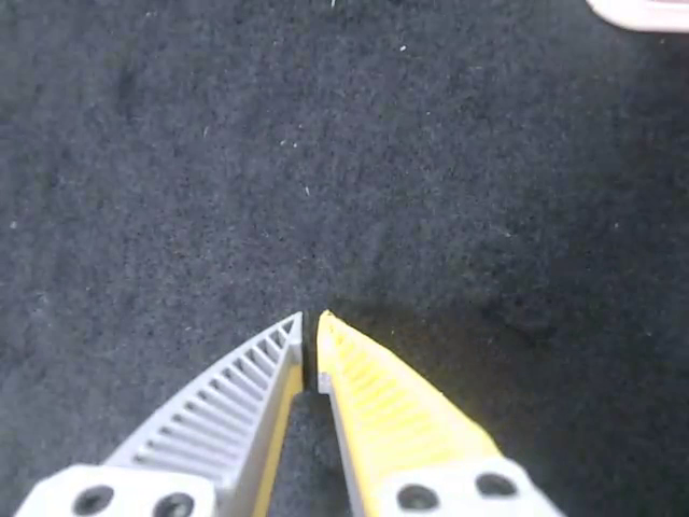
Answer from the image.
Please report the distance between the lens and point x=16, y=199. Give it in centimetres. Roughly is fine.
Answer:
around 14 centimetres
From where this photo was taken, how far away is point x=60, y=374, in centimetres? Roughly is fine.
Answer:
around 14 centimetres
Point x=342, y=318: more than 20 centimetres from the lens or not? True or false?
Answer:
false
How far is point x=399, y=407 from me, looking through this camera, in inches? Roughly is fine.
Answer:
around 4 inches
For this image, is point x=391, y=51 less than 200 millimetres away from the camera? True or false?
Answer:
true
